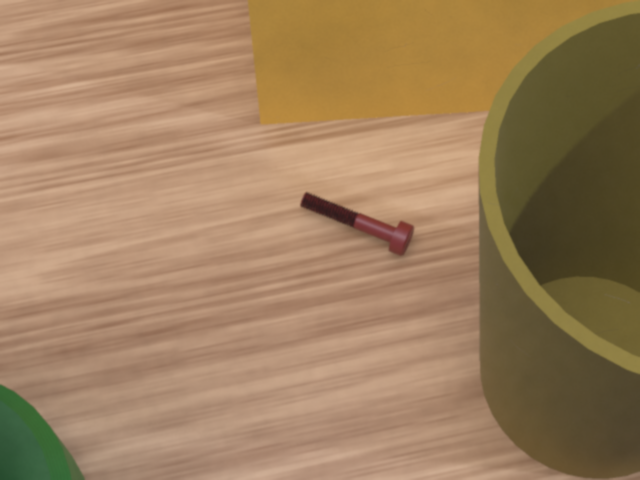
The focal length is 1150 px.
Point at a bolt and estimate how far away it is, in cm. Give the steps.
Location: (362, 222)
Endpoints: (302, 199), (409, 241)
Span in the image = √((409 − 302)² + (241 − 199)²) = 115 px
Actual span ≈ 3.3 cm
Depth = focal length × actual span ÷ span in the image = 1150 × 3.3 ÷ 115 = 33.0 cm
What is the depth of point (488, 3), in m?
0.301
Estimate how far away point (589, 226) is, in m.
0.299
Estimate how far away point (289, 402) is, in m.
0.309
